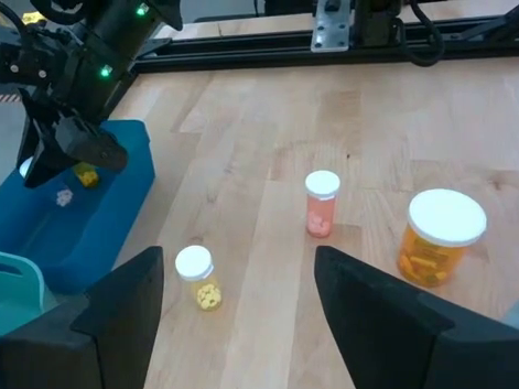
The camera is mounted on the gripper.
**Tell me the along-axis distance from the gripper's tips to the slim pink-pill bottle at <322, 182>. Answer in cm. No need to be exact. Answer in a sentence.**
Looking down the gripper's axis, the fingertips are behind the slim pink-pill bottle at <322, 182> by 17 centimetres.

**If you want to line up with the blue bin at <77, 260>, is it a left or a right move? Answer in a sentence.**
The side of the gripper that the blue bin at <77, 260> is on is the left.

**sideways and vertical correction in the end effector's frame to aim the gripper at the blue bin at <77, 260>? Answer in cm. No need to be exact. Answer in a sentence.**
The in-plane displacement from the gripper axis to the blue bin at <77, 260> amounts to 12 centimetres to the left and 9 centimetres down.

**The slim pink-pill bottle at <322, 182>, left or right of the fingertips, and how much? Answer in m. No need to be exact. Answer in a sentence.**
The arm's lateral step to align the jaws with the slim pink-pill bottle at <322, 182> is 0.08 metres to the right.

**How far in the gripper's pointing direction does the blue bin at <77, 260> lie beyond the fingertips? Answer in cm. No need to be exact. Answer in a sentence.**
Only counting the approach direction, the blue bin at <77, 260> is forward of the fingertip plane by 16 centimetres.

